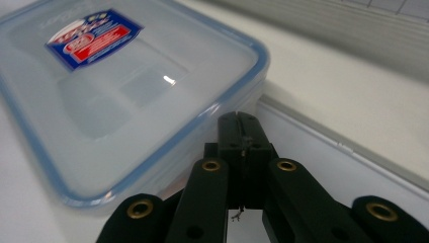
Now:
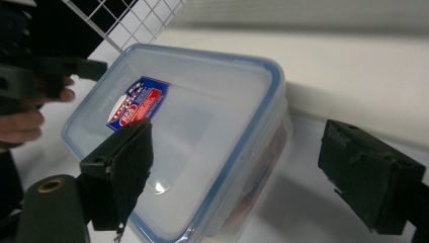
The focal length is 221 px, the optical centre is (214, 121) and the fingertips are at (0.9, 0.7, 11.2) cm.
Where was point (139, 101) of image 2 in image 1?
[98, 33]
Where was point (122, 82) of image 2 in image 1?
[84, 6]
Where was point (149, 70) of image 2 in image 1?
[123, 5]
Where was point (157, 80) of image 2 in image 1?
[129, 18]
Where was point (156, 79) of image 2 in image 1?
[129, 17]
